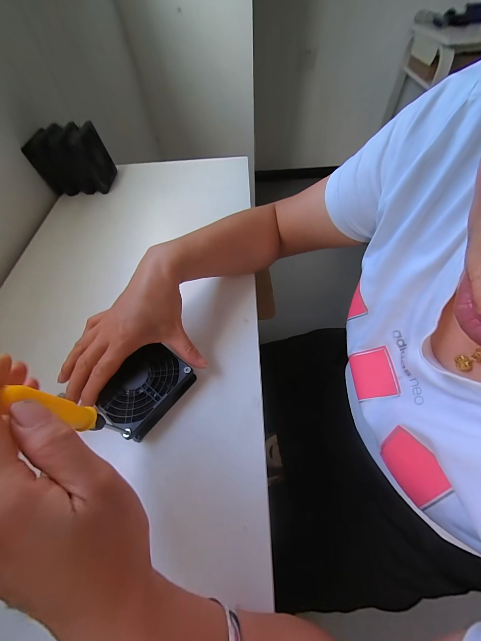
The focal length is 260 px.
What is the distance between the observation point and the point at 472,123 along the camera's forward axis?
0.585ft

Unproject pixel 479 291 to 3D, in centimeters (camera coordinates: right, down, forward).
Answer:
(7.5, -0.9, 8.0)

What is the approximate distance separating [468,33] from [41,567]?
2.081 meters

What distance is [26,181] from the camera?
45.8 cm

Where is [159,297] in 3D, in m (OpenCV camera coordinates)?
(-0.084, -0.024, 0.265)

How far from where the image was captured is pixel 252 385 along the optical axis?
11.84 inches

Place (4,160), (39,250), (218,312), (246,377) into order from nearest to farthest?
(246,377)
(218,312)
(4,160)
(39,250)

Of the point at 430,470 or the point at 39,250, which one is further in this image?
the point at 39,250

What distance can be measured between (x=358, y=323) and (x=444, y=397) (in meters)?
0.110

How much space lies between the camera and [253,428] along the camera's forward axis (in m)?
0.276

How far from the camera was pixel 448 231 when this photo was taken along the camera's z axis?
0.207 meters

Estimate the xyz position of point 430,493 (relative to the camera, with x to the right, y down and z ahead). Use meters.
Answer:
(0.160, 0.145, 0.215)

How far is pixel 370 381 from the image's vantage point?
0.930ft

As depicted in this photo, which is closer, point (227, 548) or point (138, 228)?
point (227, 548)

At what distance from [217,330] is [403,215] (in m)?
0.235

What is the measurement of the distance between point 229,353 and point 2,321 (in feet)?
1.726

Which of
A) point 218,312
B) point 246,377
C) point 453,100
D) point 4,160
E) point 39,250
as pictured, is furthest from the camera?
point 39,250

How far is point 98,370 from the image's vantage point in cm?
25.5

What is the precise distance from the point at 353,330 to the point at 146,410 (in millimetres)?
250

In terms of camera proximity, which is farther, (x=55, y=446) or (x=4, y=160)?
(x=4, y=160)

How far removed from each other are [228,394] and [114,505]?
0.176 m

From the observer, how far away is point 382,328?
10.95 inches

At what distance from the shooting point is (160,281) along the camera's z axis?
0.263 m
